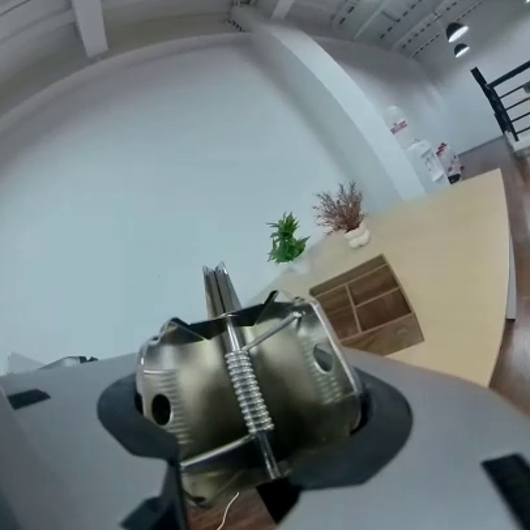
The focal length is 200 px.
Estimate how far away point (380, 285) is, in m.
0.353
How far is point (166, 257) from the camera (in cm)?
95.7
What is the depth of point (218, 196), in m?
1.094
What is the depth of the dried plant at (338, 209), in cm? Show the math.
Physical span ≈ 15.4 cm
Edges: (336, 193), (343, 231)
Span in the image = √((343 − 336)² + (231 − 193)²) = 39 px
Depth = focal length × physical span ÷ span in the image = 200 × 15.4 ÷ 39 = 79.0 cm
